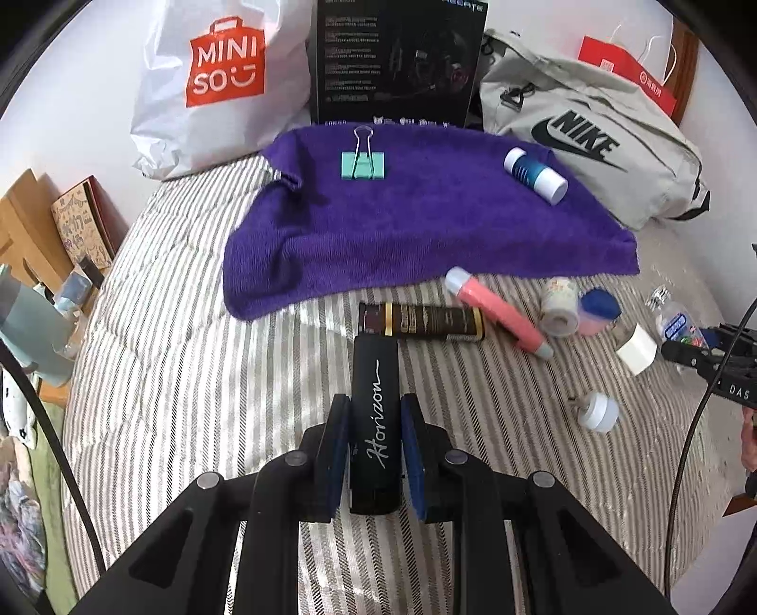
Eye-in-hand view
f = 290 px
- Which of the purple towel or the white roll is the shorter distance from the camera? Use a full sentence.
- Looking at the purple towel and the white roll, what sits nearer the lens is the white roll.
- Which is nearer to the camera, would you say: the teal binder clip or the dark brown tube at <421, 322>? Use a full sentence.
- Between the teal binder clip and the dark brown tube at <421, 322>, the one closer to the camera is the dark brown tube.
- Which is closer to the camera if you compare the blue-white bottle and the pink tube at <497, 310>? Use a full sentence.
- Of the blue-white bottle and the pink tube at <497, 310>, nearest the camera position is the pink tube.
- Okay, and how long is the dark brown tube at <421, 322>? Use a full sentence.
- The estimate for the length of the dark brown tube at <421, 322> is 77 mm.
